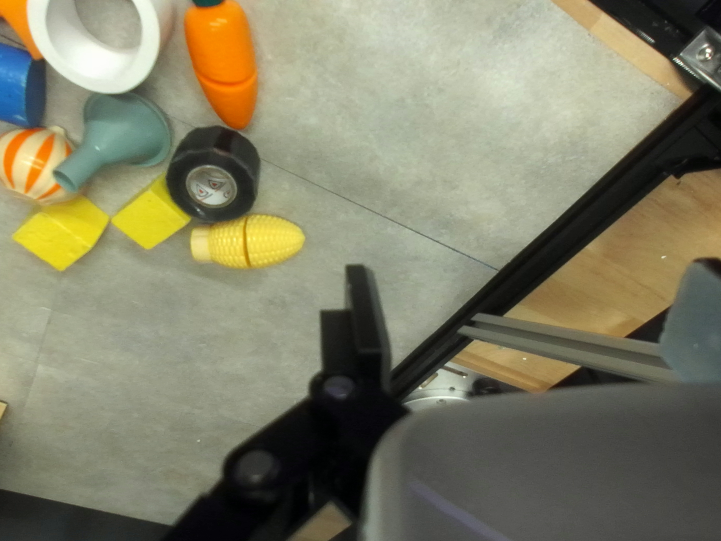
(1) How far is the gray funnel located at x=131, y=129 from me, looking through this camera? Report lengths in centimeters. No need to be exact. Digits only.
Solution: 31
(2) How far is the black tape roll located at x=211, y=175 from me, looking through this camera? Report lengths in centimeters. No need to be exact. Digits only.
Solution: 32
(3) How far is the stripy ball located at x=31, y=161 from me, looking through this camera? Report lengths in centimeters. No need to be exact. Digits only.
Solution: 30
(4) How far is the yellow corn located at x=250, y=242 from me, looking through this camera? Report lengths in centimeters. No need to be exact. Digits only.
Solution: 36
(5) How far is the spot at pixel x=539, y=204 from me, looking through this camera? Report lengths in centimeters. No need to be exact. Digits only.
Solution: 38
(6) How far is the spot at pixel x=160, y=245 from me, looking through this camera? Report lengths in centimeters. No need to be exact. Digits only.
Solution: 40
